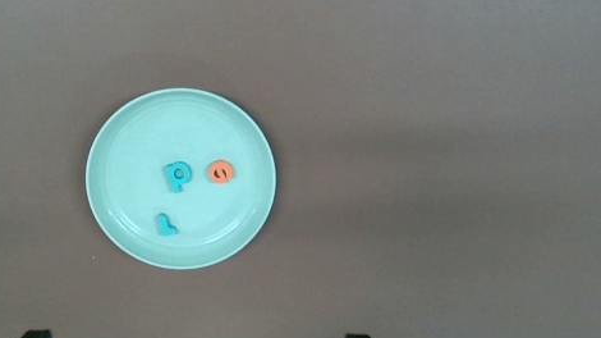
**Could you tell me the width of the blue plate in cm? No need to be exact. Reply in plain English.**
Looks like 20cm.

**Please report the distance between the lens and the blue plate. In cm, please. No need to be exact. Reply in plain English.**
About 54cm from the camera.

